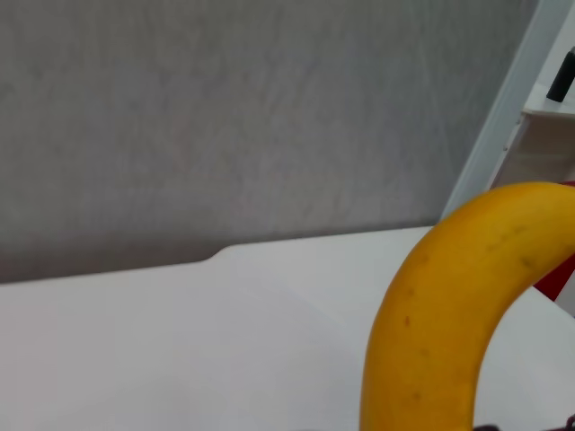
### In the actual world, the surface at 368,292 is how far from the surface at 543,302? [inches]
9.8 inches

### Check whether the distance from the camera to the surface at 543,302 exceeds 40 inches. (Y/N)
N

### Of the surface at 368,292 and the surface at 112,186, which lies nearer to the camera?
the surface at 112,186

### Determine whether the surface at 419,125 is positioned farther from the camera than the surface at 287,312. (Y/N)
Y

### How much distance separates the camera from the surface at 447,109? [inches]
27.7 inches

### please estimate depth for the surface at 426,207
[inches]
31.5 inches

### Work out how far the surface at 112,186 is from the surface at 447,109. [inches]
16.8 inches

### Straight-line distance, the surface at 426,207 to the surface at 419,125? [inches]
6.0 inches

